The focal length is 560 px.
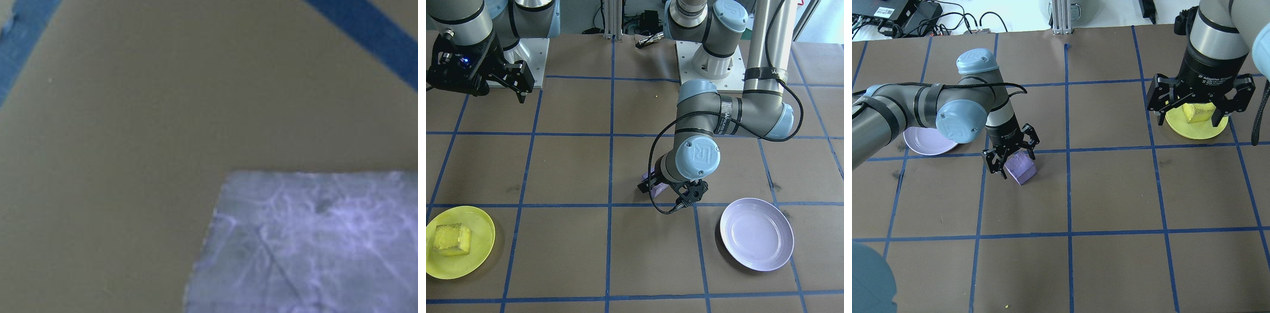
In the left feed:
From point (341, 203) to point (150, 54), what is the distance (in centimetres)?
6.7

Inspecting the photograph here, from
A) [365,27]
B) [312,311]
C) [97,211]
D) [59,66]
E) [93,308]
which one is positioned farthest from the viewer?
[93,308]

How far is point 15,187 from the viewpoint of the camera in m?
0.19

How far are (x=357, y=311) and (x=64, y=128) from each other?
0.10m

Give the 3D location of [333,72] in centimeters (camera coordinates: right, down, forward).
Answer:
(3.3, -2.3, 14.8)

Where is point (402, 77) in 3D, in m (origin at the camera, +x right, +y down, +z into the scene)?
(0.051, -0.021, 0.145)

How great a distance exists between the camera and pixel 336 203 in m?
0.15

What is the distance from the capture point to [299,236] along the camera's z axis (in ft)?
0.45

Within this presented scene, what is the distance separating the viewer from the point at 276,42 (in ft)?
0.48

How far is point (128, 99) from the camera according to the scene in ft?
0.54

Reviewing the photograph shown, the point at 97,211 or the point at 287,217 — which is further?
the point at 97,211

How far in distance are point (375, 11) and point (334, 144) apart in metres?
0.04

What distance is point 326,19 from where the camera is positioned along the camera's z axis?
0.466ft

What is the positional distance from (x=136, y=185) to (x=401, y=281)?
0.296 feet

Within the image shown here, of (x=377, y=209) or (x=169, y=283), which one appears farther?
(x=169, y=283)

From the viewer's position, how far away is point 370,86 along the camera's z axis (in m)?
0.15

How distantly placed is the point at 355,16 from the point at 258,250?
64 millimetres

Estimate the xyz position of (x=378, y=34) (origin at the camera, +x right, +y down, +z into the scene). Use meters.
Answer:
(0.044, -0.031, 0.141)

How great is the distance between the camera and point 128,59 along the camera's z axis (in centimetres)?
15.8

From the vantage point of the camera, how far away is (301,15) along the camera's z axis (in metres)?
0.14

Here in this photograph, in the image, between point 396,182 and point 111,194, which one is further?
point 111,194

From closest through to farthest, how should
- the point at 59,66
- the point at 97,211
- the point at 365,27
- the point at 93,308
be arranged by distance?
the point at 365,27, the point at 59,66, the point at 97,211, the point at 93,308

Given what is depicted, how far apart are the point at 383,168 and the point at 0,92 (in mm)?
116
